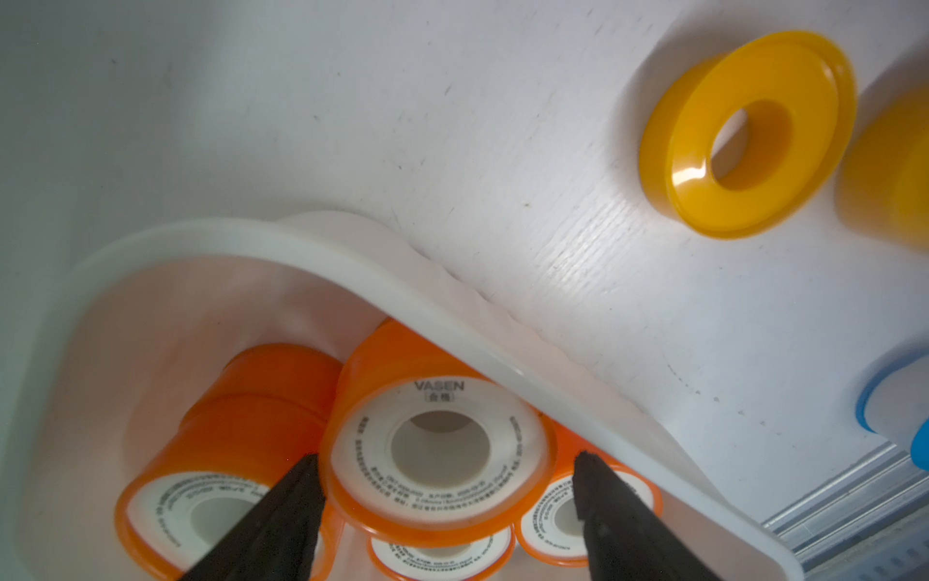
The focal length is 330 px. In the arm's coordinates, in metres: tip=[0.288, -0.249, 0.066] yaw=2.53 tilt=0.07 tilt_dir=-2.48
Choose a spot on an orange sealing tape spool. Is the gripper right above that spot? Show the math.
Orange sealing tape spool: pixel (785, 79)
Going straight down, the gripper lands at: (457, 353)
Gap right in the picture ≈ 0.096 m
Gap up in the picture ≈ 0.099 m
Picture right, in the arm's axes = (cos(yaw), sin(yaw)) = (cos(2.53), sin(2.53)) = (-0.819, 0.574)
Picture up, in the arm's axes = (-sin(yaw), cos(yaw)) = (-0.574, -0.819)
Move = gap right * picture right + gap up * picture up = 0.096 * (-0.819, 0.574) + 0.099 * (-0.574, -0.819) = (-0.135, -0.026) m
Target = tip + move = (0.288, -0.249) + (-0.135, -0.026) = (0.153, -0.275) m
Distance to move = sqrt((-0.135)^2 + (-0.026)^2) = 0.137 m
Lined up (within 0.02 m)? 0.137 >= 0.02, so no
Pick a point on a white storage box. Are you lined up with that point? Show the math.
White storage box: pixel (95, 400)
Going straight down, the gripper lands at: (457, 353)
Gap right in the picture ≈ -0.101 m
Gap up in the picture ≈ 0.022 m (as if seen from straight overhead; perspective puts the point's pixel below the landing spot)
Picture right, in the arm's axes = (cos(yaw), sin(yaw)) = (cos(2.53), sin(2.53)) = (-0.819, 0.574)
Picture up, in the arm's axes = (-sin(yaw), cos(yaw)) = (-0.574, -0.819)
Move = gap right * picture right + gap up * picture up = -0.101 * (-0.819, 0.574) + 0.022 * (-0.574, -0.819) = (0.070, -0.076) m
Target = tip + move = (0.288, -0.249) + (0.070, -0.076) = (0.358, -0.325) m
Distance to move = sqrt(0.070^2 + (-0.076)^2) = 0.103 m
Lined up (within 0.02 m)? 0.103 >= 0.02, so no
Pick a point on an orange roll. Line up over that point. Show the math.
Orange roll: pixel (472, 561)
Going straight down, the gripper lands at: (457, 353)
Gap right in the picture ≈ 0.006 m
Gap up in the picture ≈ -0.098 m
Picture right, in the arm's axes = (cos(yaw), sin(yaw)) = (cos(2.53), sin(2.53)) = (-0.819, 0.574)
Picture up, in the arm's axes = (-sin(yaw), cos(yaw)) = (-0.574, -0.819)
Move = gap right * picture right + gap up * picture up = 0.006 * (-0.819, 0.574) + (-0.098) * (-0.574, -0.819) = (0.051, 0.084) m
Target = tip + move = (0.288, -0.249) + (0.051, 0.084) = (0.339, -0.165) m
Distance to move = sqrt(0.051^2 + 0.084^2) = 0.098 m
Lined up already (within 0.02 m)? 0.098 >= 0.02, so no
